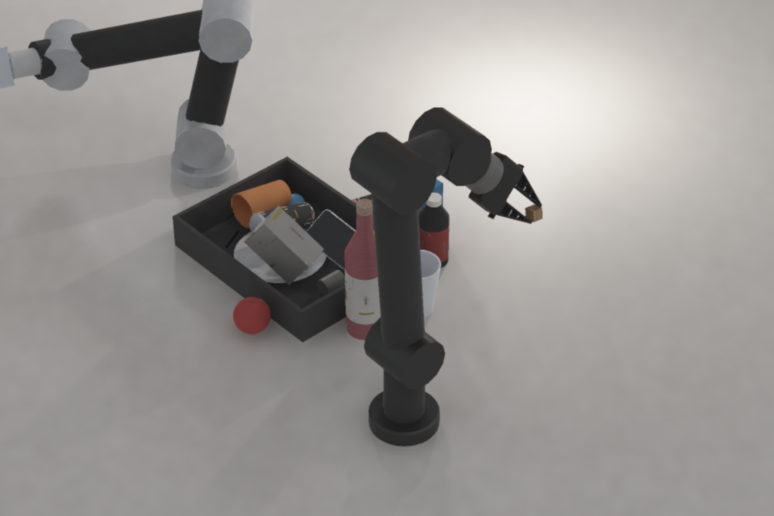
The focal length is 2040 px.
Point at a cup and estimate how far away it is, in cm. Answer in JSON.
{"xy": [260, 200], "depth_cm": 409.5}
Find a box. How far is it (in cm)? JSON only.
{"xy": [284, 245], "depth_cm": 393.7}
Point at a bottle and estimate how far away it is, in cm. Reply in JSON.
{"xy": [361, 275], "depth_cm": 379.8}
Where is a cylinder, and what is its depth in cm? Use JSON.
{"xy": [330, 282], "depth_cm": 397.9}
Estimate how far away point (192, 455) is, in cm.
365.8
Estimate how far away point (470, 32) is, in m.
4.732
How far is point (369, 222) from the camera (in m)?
3.752
